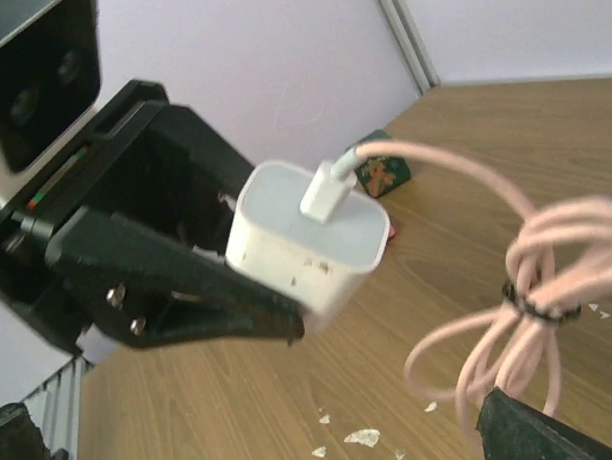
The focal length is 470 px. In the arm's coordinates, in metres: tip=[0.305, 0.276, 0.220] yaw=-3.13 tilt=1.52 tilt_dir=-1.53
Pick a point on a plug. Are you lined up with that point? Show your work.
Plug: at (308, 236)
Going straight down, the gripper lands: below the image
Error right in the image ≈ 0.022 m
Error up in the image ≈ 0.047 m
Image right, in the arm's axes = (cos(yaw), sin(yaw)) = (cos(-3.13), sin(-3.13)) = (-1.000, -0.012)
Image up, in the arm's axes = (-sin(yaw), cos(yaw)) = (0.012, -1.000)
Move = error right × image right + error up × image up = 0.022 × (-1.000, -0.012) + 0.047 × (0.012, -1.000) = (-0.021, -0.047) m
New position = tip + move = (0.305, 0.276) + (-0.021, -0.047) = (0.284, 0.229) m
Distance to move = √((-0.021)² + (-0.047)²) = 0.051 m
Lined up (within 0.02 m)? 0.051 ≥ 0.02, so no
